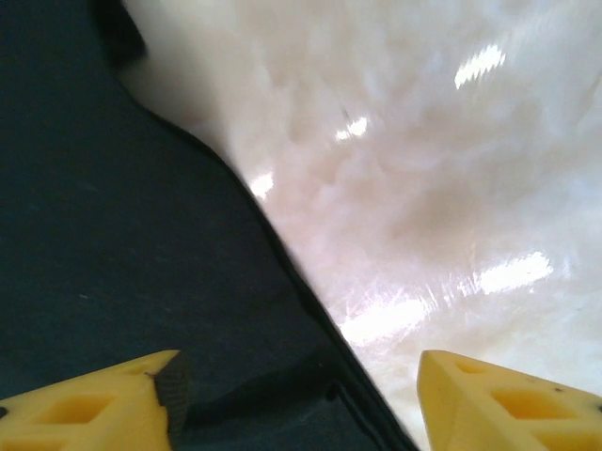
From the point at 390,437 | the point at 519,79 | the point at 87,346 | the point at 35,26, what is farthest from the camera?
the point at 87,346

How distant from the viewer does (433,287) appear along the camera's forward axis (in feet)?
0.41

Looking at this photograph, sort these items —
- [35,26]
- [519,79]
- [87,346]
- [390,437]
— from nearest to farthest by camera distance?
[519,79] → [35,26] → [390,437] → [87,346]

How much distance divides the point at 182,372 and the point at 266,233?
5.5 centimetres

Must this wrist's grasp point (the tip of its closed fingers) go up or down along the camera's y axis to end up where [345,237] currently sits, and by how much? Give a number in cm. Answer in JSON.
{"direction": "up", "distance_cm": 3.3}

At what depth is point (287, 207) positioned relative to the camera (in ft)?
0.41

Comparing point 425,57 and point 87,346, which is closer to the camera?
point 425,57

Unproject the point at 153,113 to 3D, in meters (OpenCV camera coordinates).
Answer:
(-0.049, -0.039, 0.123)

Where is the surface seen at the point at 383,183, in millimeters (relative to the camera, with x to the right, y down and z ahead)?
(26, -14, 115)

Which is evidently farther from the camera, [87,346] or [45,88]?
[87,346]

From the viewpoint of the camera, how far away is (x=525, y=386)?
2.78 inches

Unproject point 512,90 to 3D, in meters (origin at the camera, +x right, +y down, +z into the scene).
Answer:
(0.056, -0.037, 0.098)

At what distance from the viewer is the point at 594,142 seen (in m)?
0.10

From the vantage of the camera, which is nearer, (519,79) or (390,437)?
(519,79)

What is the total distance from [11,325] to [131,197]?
0.10m

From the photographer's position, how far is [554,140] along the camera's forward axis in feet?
0.33

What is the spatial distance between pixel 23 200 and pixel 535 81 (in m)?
0.18

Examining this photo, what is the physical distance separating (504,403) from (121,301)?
0.14m

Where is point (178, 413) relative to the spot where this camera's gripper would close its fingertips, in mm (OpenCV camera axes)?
(-30, 9, -4)

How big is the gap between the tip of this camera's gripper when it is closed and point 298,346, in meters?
0.05

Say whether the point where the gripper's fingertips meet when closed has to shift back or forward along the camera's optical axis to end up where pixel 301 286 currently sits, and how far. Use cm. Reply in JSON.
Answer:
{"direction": "forward", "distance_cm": 4.2}

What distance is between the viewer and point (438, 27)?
96mm

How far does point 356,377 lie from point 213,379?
64mm

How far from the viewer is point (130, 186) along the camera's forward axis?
0.13 metres

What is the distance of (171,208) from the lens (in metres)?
0.13

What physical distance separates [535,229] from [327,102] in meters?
0.07

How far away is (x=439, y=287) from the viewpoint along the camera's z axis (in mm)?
124
